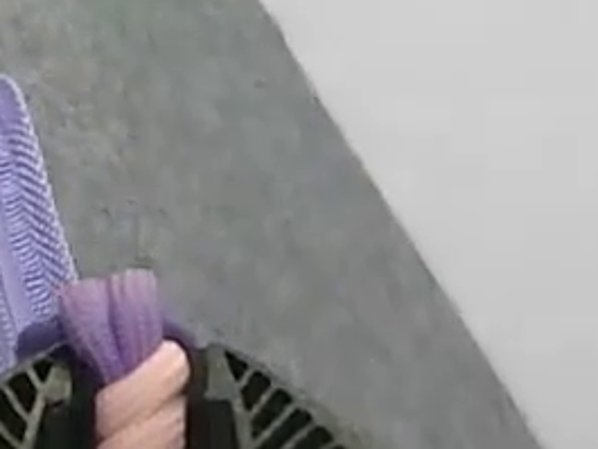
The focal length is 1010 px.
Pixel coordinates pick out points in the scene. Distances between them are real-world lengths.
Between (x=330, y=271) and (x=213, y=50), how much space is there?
161 millimetres

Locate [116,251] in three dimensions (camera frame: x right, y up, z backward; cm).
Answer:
(-8.8, -1.3, -48.5)

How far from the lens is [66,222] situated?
47.4 cm

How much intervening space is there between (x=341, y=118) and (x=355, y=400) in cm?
21.5

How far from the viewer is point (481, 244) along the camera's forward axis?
0.635 meters

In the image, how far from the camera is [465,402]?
600mm

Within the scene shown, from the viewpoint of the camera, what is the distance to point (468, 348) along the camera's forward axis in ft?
2.077

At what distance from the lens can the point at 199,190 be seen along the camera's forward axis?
550 mm

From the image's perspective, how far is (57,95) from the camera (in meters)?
0.518

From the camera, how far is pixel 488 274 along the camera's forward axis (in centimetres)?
63.6

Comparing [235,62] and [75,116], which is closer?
[75,116]

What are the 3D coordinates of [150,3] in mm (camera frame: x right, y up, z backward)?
(-91, 136, -615)

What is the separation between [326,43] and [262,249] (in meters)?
0.184

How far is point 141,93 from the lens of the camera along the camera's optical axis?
56.3cm

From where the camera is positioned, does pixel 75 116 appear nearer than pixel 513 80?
Yes

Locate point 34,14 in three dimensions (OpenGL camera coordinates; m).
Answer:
(-0.144, 0.114, -0.541)

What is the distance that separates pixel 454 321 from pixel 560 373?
6.7 cm

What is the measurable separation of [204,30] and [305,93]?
8.3 cm

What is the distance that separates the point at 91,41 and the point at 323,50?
7.11 inches

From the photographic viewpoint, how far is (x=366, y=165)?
67.1 cm
